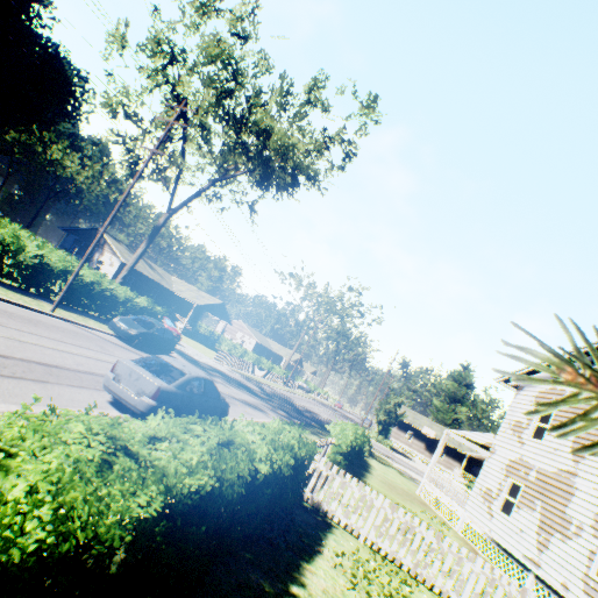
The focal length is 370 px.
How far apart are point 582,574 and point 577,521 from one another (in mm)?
1606

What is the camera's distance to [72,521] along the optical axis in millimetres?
2356

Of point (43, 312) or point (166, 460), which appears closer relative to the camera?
point (166, 460)

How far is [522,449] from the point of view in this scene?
56.9 ft

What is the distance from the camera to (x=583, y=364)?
2.73ft

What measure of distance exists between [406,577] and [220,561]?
5868 mm

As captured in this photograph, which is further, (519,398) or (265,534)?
(519,398)

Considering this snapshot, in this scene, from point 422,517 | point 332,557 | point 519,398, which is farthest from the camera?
point 519,398

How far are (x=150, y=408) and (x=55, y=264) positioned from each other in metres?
13.8

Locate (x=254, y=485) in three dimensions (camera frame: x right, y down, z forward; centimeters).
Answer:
(-69, 282, 553)

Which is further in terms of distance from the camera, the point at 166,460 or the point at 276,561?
the point at 276,561

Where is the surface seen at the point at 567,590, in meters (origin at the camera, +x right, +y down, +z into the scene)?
(8.58, 9.38, 12.37)

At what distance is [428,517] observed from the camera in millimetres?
17932

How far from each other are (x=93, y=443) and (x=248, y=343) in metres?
74.0

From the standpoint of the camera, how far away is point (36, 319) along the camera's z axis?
13.8 meters

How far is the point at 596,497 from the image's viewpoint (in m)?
13.1

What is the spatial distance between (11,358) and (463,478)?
57460mm

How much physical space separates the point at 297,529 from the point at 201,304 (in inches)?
1705

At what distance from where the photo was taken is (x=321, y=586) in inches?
254

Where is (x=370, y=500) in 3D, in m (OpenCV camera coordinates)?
(1.87, 5.36, 9.91)

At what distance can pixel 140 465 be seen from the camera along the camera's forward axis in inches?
143

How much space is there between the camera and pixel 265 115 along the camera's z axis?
73.8ft

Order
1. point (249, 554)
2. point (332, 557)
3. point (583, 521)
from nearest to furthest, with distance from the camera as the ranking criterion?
point (249, 554) < point (332, 557) < point (583, 521)
